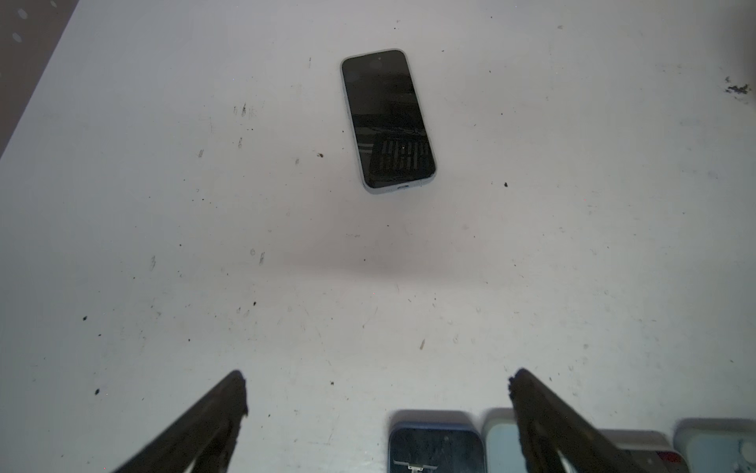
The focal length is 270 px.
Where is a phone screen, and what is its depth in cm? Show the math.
Pixel: (386, 119)
Opposite edges: (373, 52), (402, 188)
Span in the image = √((402 - 373)² + (188 - 52)²) = 139 px
Real span ≈ 14.8 cm
Distance from the camera = focal length · real span / span in the image = 270 · 14.8 / 139 = 28.7 cm
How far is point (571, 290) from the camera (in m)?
0.236
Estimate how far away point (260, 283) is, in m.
0.236
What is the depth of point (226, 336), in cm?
22.5
